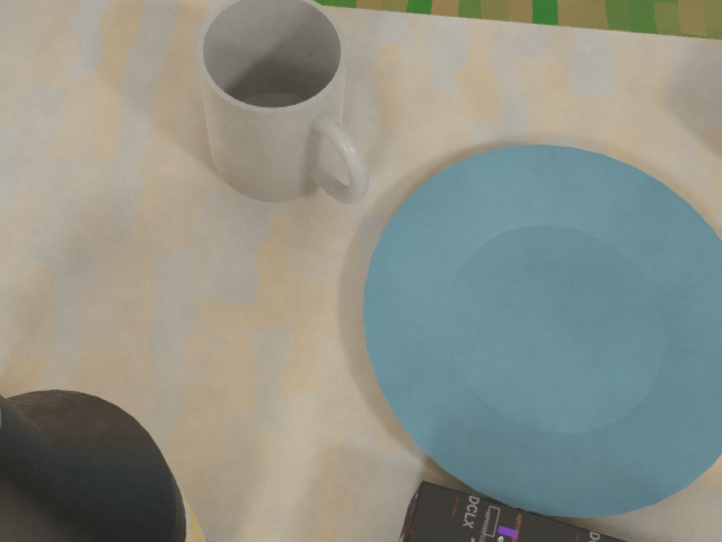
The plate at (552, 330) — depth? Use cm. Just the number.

51

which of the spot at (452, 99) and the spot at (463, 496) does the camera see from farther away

spot at (452, 99)

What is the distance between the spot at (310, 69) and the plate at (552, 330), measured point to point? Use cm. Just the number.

19

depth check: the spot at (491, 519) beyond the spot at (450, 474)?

Nope

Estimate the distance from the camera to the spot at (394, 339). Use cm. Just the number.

49

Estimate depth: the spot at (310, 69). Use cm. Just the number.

53

